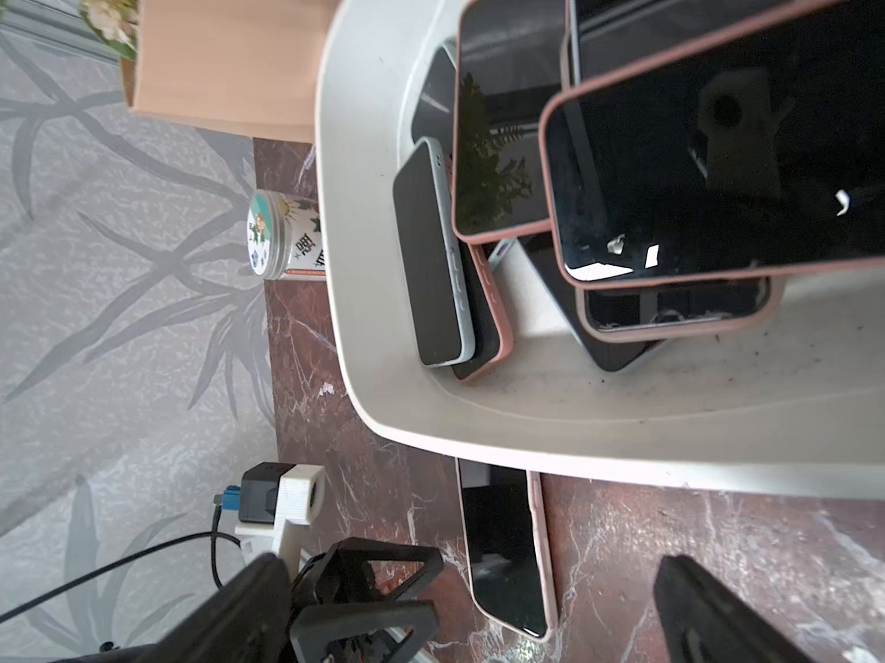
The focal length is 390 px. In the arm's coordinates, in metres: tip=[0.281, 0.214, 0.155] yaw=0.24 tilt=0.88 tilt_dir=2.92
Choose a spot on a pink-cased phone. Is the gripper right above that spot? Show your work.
Pink-cased phone: pixel (605, 82)
Spot straight below the gripper: (614, 480)
Error right in the picture ≈ -0.018 m
Error up in the picture ≈ 0.139 m
Picture right, in the arm's axes = (cos(yaw), sin(yaw)) = (cos(0.24), sin(0.24)) = (0.971, 0.238)
Picture up, in the arm's axes = (-sin(yaw), cos(yaw)) = (-0.238, 0.971)
Move = error right * picture right + error up * picture up = -0.018 * (0.971, 0.238) + 0.139 * (-0.238, 0.971) = (-0.051, 0.131) m
Target = tip + move = (0.281, 0.214) + (-0.051, 0.131) = (0.230, 0.345) m
Distance to move = sqrt((-0.051)^2 + 0.131^2) = 0.141 m
Lined up (within 0.02 m)? 0.141 >= 0.02, so no
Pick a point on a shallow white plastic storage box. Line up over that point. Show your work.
Shallow white plastic storage box: pixel (778, 384)
Spot straight below the gripper: (614, 480)
Error right in the picture ≈ 0.034 m
Error up in the picture ≈ 0.030 m
Picture right, in the arm's axes = (cos(yaw), sin(yaw)) = (cos(0.24), sin(0.24)) = (0.971, 0.238)
Picture up, in the arm's axes = (-sin(yaw), cos(yaw)) = (-0.238, 0.971)
Move = error right * picture right + error up * picture up = 0.034 * (0.971, 0.238) + 0.030 * (-0.238, 0.971) = (0.026, 0.037) m
Target = tip + move = (0.281, 0.214) + (0.026, 0.037) = (0.307, 0.251) m
Distance to move = sqrt(0.026^2 + 0.037^2) = 0.045 m
Lined up to begin with (within 0.02 m)? 0.045 >= 0.02, so no
